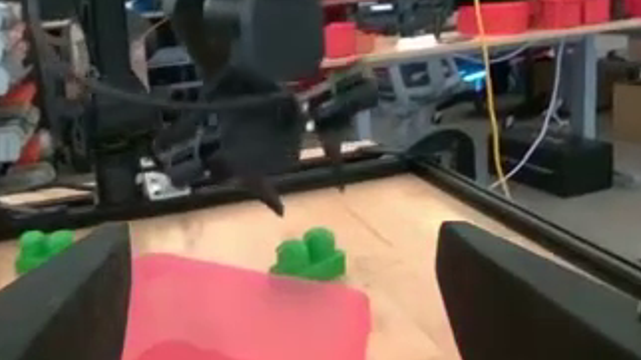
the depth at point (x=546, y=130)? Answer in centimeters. Estimated at 336.6cm.
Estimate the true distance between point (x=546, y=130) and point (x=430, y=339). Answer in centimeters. 308.8cm
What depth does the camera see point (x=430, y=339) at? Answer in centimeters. Depth: 47.3cm.
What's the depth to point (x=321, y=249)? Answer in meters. Point (x=321, y=249) sits about 0.556m away.
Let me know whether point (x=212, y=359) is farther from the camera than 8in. yes
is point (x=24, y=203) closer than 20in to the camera no
